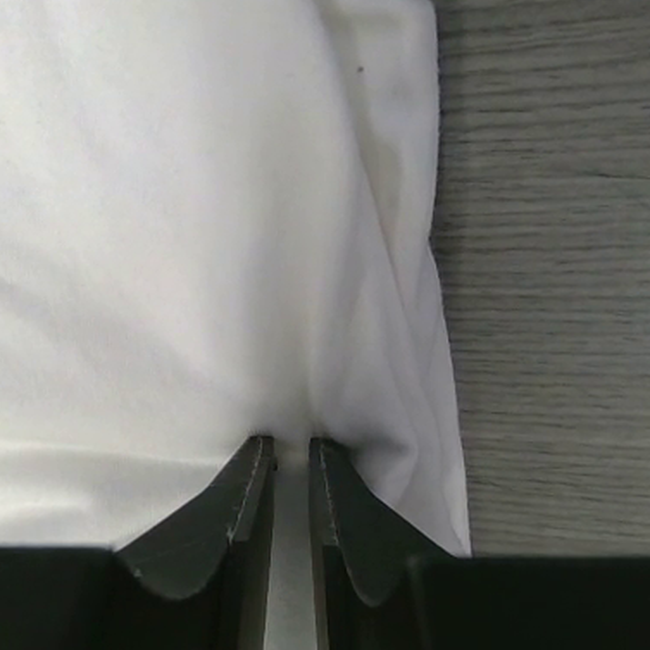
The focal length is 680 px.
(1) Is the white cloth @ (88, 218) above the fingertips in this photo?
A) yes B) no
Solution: A
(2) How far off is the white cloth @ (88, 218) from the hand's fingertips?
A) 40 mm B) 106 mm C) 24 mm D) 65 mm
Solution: D
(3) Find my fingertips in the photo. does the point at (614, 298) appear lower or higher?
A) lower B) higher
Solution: B
